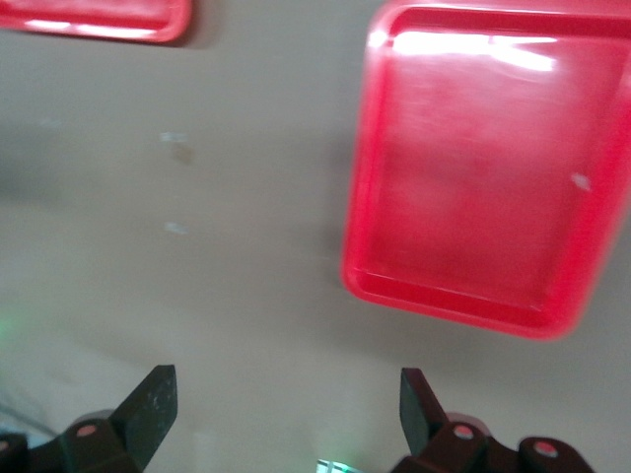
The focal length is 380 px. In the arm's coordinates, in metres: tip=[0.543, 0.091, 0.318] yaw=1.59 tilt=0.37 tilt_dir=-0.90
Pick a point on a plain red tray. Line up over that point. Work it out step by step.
Plain red tray: at (473, 297)
Spot straight below the gripper: (386, 201)
Gap right in the image ≈ 0.110 m
Gap up in the image ≈ -0.112 m
Image right, in the arm's axes = (cos(yaw), sin(yaw)) = (cos(1.59), sin(1.59)) = (-0.019, 1.000)
Image up, in the arm's axes = (-sin(yaw), cos(yaw)) = (-1.000, -0.019)
Move = gap right × image right + gap up × image up = 0.110 × (-0.019, 1.000) + (-0.112) × (-1.000, -0.019) = (0.110, 0.112) m
New position = tip + move = (0.543, 0.091) + (0.110, 0.112) = (0.653, 0.203) m
Length of the move = √(0.110² + 0.112²) = 0.157 m
Lined up already (within 0.02 m)? 0.157 ≥ 0.02, so no
